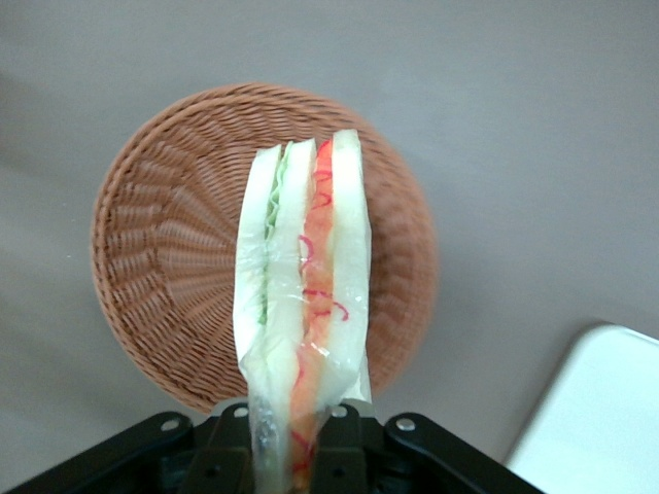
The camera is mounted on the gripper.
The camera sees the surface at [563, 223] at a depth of 355 mm.
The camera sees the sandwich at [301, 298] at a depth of 130 mm.
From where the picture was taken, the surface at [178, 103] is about 309 mm away.
